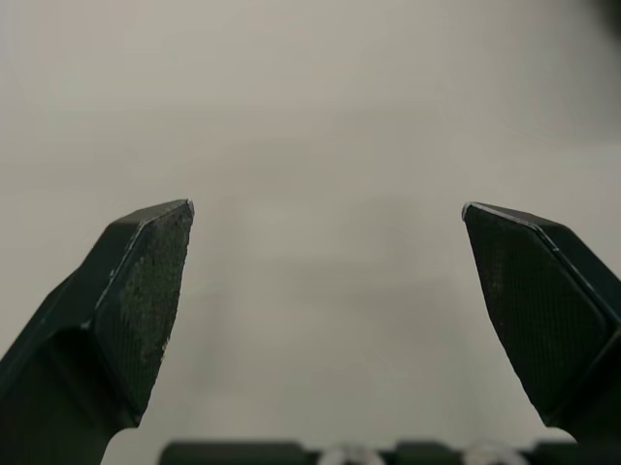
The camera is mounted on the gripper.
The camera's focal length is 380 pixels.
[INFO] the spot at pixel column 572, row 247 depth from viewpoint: 65mm
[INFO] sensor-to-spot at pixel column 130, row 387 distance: 64mm
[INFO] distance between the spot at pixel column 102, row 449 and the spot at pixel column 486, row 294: 83mm
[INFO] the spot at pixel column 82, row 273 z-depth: 60mm
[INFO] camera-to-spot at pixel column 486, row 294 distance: 88mm
